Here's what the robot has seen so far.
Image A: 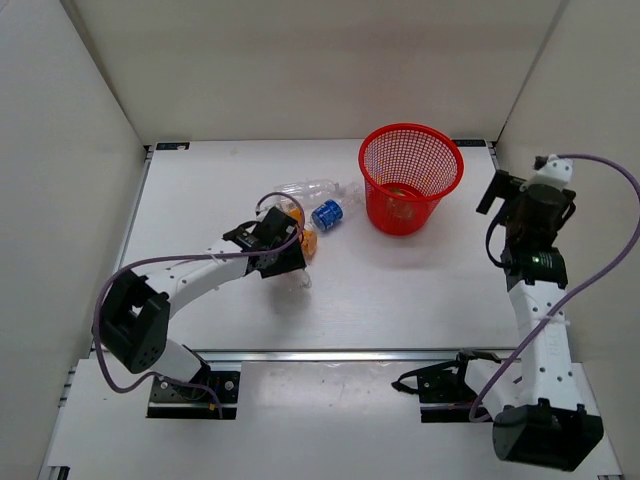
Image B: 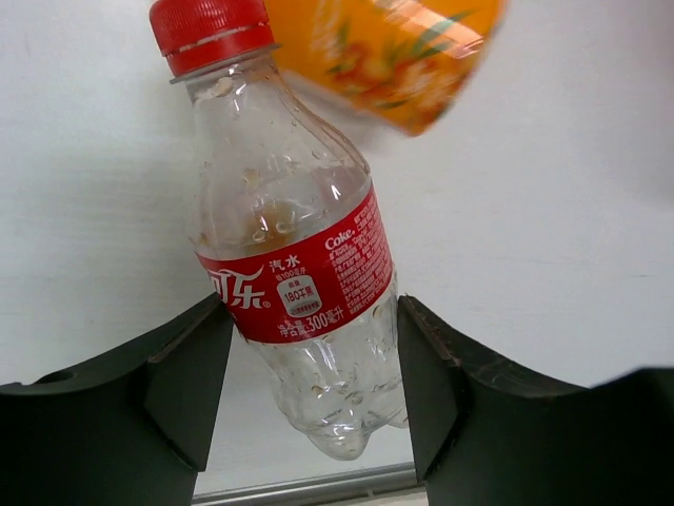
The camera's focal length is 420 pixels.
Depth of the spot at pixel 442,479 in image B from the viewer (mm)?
roughly 89 mm

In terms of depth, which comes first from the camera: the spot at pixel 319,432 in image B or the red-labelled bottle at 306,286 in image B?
the red-labelled bottle at 306,286 in image B

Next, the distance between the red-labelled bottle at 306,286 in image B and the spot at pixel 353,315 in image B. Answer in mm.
roughly 20 mm

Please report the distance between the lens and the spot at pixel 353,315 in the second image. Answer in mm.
roughly 127 mm

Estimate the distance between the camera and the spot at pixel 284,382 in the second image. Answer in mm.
roughly 142 mm

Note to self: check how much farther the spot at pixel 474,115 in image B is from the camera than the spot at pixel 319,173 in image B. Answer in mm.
roughly 103 mm

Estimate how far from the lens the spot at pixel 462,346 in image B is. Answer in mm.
roughly 96 mm

